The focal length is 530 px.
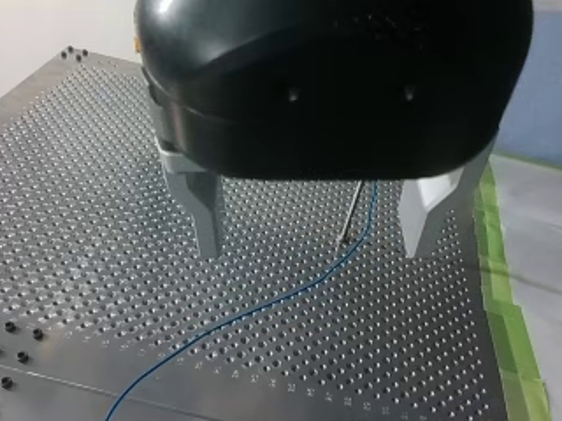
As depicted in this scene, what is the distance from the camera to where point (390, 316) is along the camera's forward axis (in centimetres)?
65.5

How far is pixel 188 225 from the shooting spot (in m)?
0.723

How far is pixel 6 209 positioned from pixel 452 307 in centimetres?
58.5

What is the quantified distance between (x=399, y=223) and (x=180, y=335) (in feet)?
1.276

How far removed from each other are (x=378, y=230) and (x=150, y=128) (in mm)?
413

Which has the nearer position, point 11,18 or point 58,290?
point 58,290

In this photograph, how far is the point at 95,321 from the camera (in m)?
0.569

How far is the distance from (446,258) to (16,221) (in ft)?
1.899

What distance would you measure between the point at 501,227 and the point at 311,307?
387 millimetres

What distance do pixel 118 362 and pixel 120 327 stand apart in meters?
0.045

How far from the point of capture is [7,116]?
0.847 meters

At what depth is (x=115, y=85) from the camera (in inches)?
39.14

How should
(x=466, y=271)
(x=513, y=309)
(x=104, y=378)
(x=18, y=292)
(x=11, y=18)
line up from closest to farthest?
1. (x=104, y=378)
2. (x=18, y=292)
3. (x=513, y=309)
4. (x=466, y=271)
5. (x=11, y=18)

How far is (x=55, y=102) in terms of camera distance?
90.8 centimetres

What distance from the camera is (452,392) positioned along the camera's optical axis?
581 mm

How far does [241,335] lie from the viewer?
1.938 ft

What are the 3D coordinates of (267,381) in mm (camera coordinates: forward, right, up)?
(550, -14, -178)

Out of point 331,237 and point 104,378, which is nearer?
point 104,378

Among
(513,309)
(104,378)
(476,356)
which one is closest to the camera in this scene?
(104,378)

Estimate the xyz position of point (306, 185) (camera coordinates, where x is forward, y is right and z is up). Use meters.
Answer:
(0.847, 0.040, 0.040)

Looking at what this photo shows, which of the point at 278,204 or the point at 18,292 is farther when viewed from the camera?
the point at 278,204

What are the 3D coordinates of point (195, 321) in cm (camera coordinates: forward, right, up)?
(59.4, -9.6, -12.5)

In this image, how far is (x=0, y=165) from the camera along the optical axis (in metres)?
0.749
